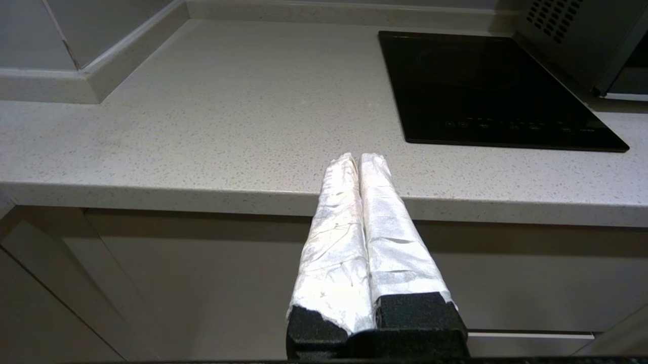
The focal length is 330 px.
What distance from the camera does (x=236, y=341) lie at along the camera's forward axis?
2.334 ft

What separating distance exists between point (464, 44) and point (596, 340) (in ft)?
2.212

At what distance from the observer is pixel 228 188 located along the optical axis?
0.376m

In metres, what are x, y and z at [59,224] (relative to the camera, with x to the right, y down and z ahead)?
(-0.379, 0.055, 0.466)

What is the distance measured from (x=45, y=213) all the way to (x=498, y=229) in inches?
24.57

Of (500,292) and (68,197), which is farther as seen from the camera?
(500,292)

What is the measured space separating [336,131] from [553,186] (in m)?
0.281

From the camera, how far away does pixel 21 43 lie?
1.480 ft

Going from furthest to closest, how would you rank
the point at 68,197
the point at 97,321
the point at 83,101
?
the point at 97,321, the point at 83,101, the point at 68,197

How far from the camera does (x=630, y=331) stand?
612 mm

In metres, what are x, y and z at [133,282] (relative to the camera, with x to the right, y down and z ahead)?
(-0.327, 0.164, 0.558)

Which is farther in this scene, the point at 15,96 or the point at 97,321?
the point at 97,321

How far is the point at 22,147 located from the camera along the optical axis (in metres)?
0.421

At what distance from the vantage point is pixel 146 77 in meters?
0.563

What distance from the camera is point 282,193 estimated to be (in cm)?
37.6

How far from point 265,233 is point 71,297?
0.391 metres

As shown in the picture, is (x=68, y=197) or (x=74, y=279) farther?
(x=74, y=279)

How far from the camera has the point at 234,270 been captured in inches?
20.43

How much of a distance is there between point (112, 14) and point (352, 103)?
0.423 meters

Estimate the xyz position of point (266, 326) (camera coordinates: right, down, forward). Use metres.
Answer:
(-0.118, 0.280, 0.653)

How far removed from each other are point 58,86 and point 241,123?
276 millimetres

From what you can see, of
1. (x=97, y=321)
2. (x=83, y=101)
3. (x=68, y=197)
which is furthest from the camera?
(x=97, y=321)

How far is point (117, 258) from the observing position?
0.512 metres
